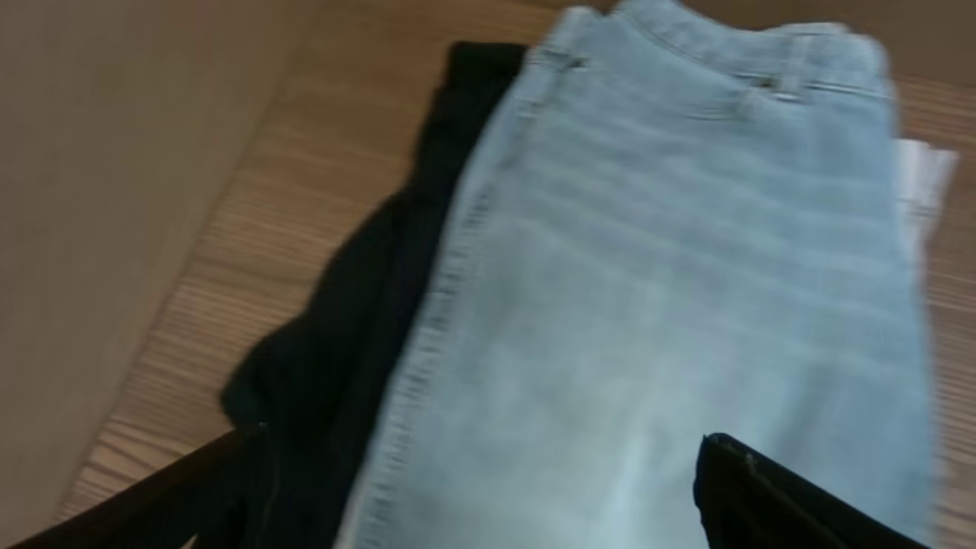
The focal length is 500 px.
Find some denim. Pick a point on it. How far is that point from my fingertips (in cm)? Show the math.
Where the fingertips would meet: at (484, 451), depth ≈ 9.5 cm
Denim: at (673, 299), depth ≈ 22.5 cm
Forward = object depth - fingertip depth = 22.5 - 9.5 = 13.0 cm
Right of the fingertips ≈ 8.4 cm
Down from the fingertips ≈ -2.3 cm
Distance = √(forward² + right² + down²) = √(13.0² + 8.4² + (-2.3)²) = 15.6 cm
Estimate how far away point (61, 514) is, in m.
0.291
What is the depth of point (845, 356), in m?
0.218
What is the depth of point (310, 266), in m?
0.326
